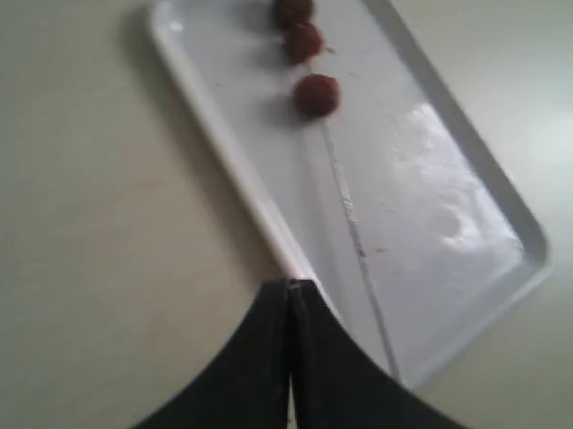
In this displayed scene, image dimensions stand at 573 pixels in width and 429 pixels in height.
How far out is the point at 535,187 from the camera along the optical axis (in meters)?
0.352

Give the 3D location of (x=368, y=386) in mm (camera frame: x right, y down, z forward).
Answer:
(13, 26, 72)

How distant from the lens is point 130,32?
269mm

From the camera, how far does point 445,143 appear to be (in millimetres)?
332

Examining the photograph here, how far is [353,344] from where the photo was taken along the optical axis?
86mm

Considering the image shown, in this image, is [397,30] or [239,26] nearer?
[239,26]

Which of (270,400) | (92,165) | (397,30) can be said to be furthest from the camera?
(397,30)

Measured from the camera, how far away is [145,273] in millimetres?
231

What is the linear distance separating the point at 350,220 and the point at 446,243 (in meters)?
0.071

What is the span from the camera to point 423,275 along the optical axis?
288 mm

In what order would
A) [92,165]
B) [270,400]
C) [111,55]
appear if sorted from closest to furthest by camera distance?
[270,400]
[92,165]
[111,55]

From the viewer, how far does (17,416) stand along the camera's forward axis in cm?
19.5

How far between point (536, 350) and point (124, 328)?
25.3 cm

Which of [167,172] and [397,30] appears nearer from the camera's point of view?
[167,172]

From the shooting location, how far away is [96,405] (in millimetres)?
206

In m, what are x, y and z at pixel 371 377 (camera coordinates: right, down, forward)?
(0.014, 0.026, 0.074)

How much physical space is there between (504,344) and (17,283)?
0.276m

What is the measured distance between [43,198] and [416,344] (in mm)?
216

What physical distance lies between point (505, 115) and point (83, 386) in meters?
0.347

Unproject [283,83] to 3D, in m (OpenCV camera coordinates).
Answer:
(-0.002, -0.086, 0.296)

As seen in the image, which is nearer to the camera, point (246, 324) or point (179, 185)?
point (246, 324)

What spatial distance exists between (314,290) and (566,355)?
27.7 centimetres

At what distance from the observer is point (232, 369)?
77mm
